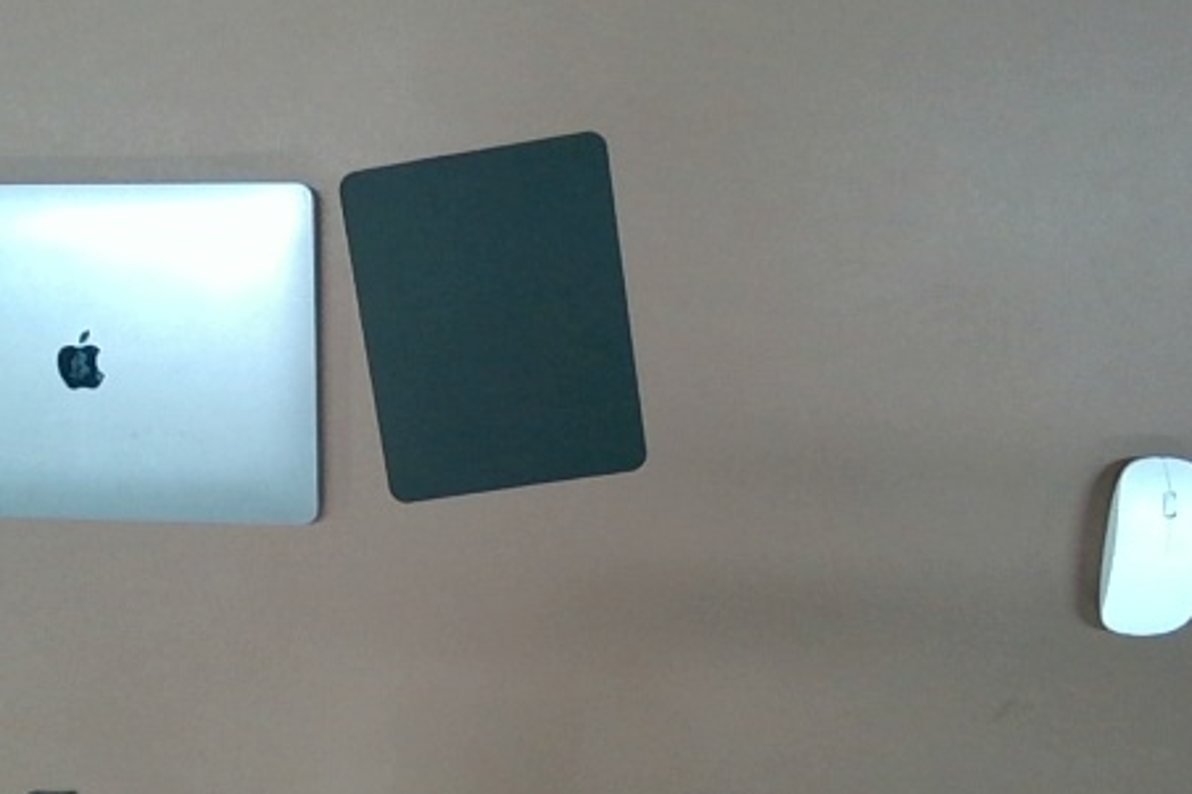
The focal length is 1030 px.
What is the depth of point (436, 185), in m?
0.623
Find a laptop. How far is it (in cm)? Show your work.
Position in the image: (77, 352)
Endpoints: (76, 187), (79, 519)
Size in the image = √((79 - 76)² + (519 - 187)²) = 332 px
True size ≈ 21.1 cm
Distance = focal length · true size / size in the image = 1030 · 21.1 / 332 = 65.5 cm
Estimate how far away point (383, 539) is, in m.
0.664
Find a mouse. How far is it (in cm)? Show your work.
Position in the image: (1161, 528)
Endpoints: (1148, 635), (1170, 457)
Size in the image = √((1170 - 1148)² + (635 - 457)²) = 179 px
True size ≈ 11.3 cm
Distance = focal length · true size / size in the image = 1030 · 11.3 / 179 = 65.0 cm
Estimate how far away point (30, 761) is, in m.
0.704
